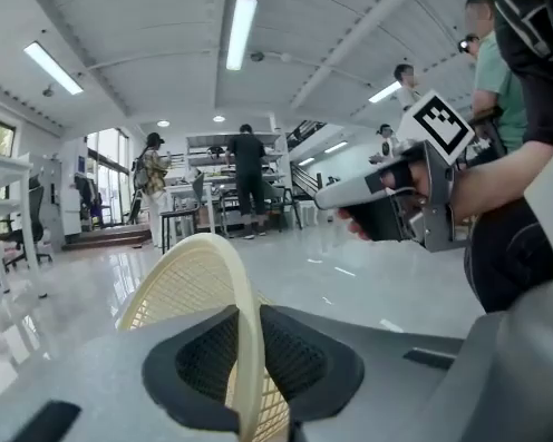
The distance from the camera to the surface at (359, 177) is 0.6 feet.
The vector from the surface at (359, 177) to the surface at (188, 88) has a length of 12.6 feet.
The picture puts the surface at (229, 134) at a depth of 9.4 feet.
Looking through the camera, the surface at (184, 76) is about 7.0 feet away.
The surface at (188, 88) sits 8.2 feet from the camera.
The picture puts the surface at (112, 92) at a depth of 5.5 feet.
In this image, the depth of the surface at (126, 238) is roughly 7.3 feet.
